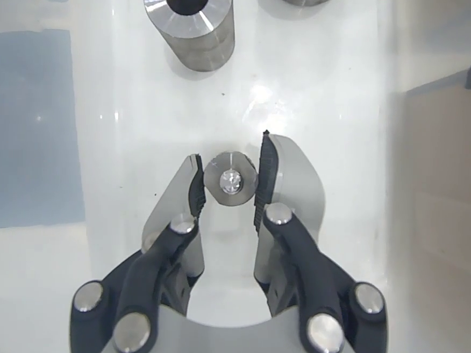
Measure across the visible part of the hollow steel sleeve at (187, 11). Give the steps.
Real span ≈ 3.6 cm
Edge pixels: (146, 13), (232, 9)
Apparent span = sqrt((232 - 146)^2 + (13 - 9)^2) = 86 px
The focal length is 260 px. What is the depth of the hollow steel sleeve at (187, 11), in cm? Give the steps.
Distance = focal length * real span / apparent span = 260 * 3.6 / 86 = 10.9 cm
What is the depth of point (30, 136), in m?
0.16
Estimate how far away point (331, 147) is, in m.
0.16
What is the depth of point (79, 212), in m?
0.16
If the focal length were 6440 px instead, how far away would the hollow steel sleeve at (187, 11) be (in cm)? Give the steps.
Distance = focal length * real span / apparent span = 6440 * 3.6 / 86 = 269.6 cm
